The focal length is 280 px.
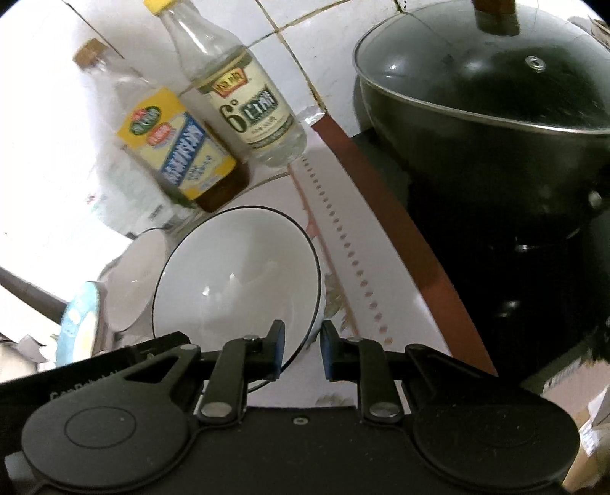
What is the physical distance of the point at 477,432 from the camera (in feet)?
0.147

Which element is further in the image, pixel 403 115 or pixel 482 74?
pixel 482 74

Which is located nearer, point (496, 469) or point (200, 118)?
point (496, 469)

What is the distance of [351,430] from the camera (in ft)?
0.174

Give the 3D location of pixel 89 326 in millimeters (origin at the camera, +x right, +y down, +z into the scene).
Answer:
(-342, 98, 361)

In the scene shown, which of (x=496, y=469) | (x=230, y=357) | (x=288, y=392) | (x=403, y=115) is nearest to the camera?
(x=496, y=469)

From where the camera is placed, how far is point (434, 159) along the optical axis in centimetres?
16.4

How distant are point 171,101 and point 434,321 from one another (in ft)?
0.999

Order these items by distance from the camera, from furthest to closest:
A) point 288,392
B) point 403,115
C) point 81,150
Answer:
point 81,150, point 288,392, point 403,115

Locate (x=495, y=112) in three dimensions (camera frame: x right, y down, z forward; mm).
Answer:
(196, -155, 208)

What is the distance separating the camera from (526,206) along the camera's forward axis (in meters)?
0.137

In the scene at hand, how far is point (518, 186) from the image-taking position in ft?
0.415

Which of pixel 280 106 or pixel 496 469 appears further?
pixel 280 106

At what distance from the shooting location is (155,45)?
211 millimetres

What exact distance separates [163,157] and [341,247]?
8.37 inches

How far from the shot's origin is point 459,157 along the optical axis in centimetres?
14.1

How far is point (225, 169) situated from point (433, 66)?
25.5 centimetres

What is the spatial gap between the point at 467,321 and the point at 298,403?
13.3cm

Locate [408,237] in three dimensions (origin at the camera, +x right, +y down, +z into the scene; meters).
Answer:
(0.084, -0.022, 0.212)

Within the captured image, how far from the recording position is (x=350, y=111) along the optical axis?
34.9cm

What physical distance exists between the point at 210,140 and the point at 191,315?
198 millimetres

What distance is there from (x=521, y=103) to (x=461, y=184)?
0.541 feet

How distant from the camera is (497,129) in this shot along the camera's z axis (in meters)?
0.104
